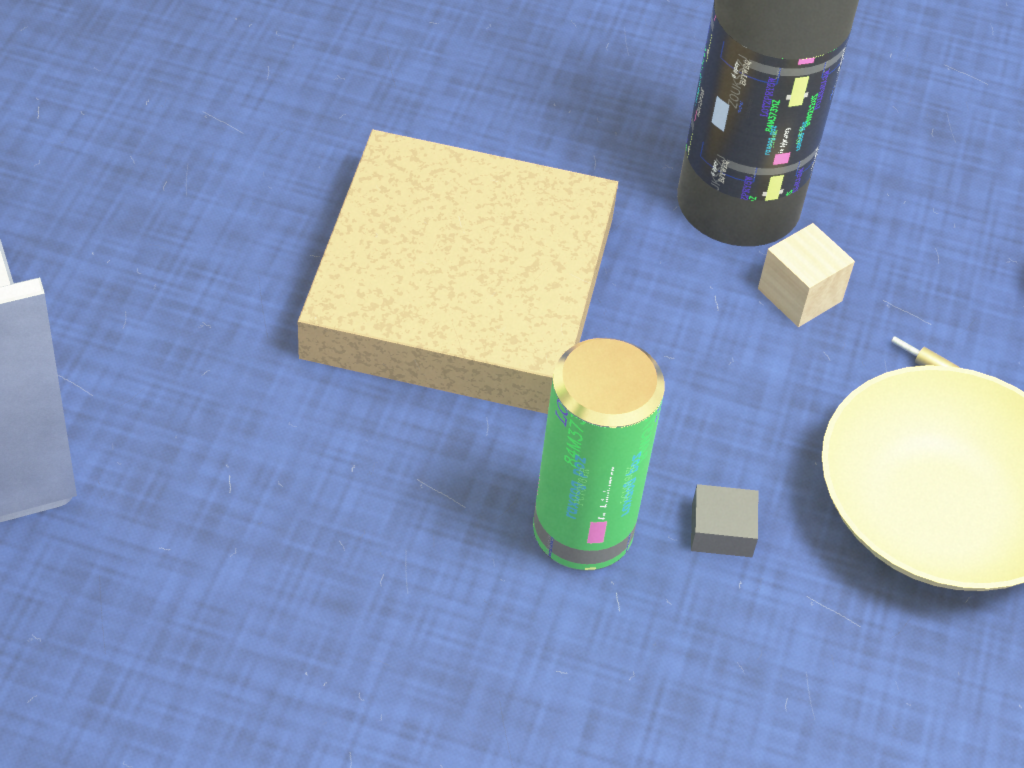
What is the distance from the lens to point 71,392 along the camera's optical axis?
105.3 centimetres

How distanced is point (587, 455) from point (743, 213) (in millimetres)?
265

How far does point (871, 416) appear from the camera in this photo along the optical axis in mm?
1053

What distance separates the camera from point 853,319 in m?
1.122

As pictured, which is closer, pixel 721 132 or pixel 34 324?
pixel 34 324

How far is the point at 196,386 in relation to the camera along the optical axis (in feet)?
3.480

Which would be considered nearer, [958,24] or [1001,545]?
[1001,545]

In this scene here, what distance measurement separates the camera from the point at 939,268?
115.0 centimetres

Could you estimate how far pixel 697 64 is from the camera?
1244 mm

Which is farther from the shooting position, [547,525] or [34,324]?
[547,525]

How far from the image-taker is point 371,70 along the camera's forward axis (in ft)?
4.005

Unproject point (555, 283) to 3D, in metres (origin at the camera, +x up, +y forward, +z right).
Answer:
(0.056, 1.078, 0.024)

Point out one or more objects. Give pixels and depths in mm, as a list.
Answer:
- bowl (933, 475): 1052 mm
- block (724, 521): 1008 mm

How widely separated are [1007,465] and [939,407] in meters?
0.048

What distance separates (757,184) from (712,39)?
3.68 inches

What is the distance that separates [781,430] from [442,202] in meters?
0.232

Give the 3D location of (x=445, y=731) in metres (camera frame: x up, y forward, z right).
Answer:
(-0.169, 0.944, -0.032)

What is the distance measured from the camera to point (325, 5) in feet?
4.116
